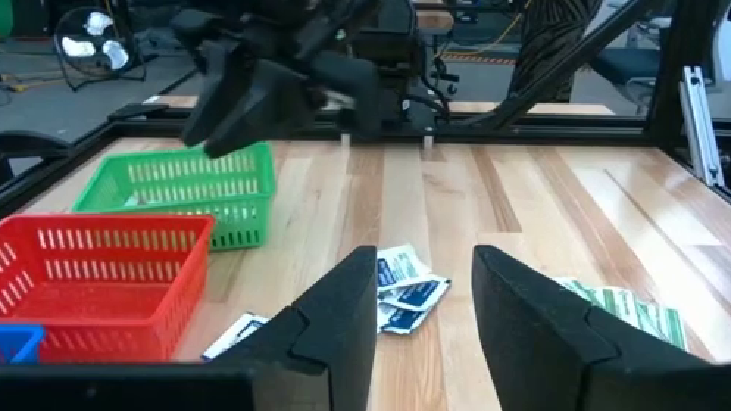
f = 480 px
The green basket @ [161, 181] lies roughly 42.1 cm from the fingertips.
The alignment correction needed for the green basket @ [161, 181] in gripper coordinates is 22.9 cm left and 9.8 cm down.
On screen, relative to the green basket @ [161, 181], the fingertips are lower.
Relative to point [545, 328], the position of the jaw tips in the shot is higher.
